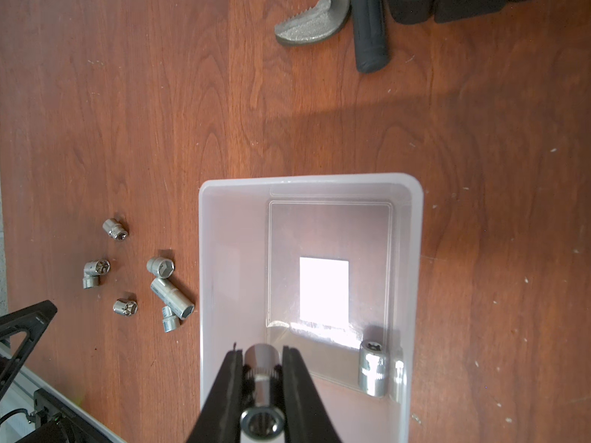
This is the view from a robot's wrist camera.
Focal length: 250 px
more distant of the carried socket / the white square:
the white square
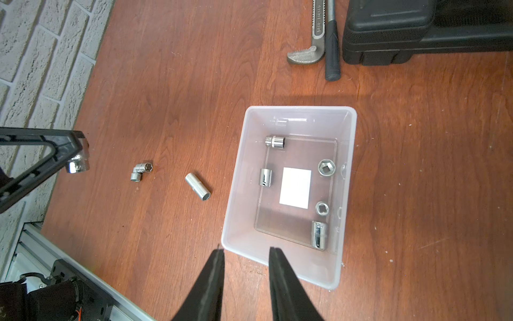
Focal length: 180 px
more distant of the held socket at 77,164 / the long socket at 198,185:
the long socket
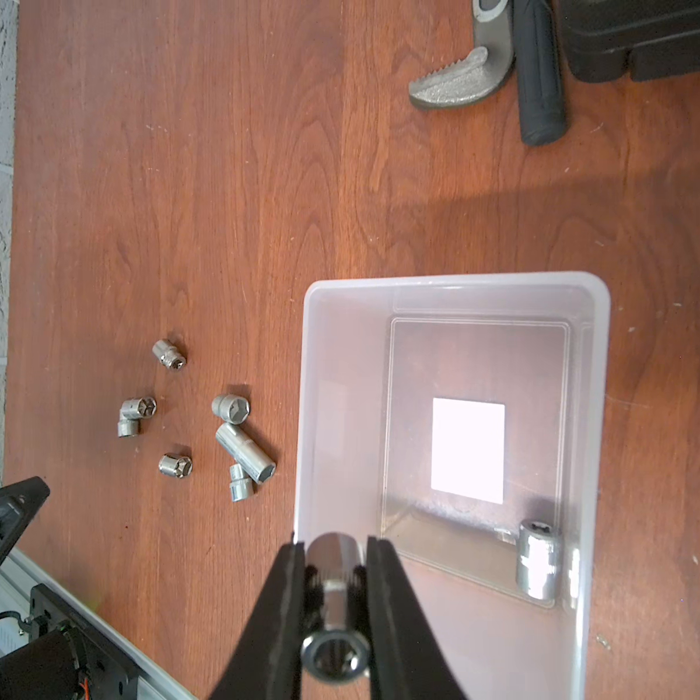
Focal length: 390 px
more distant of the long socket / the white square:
the white square
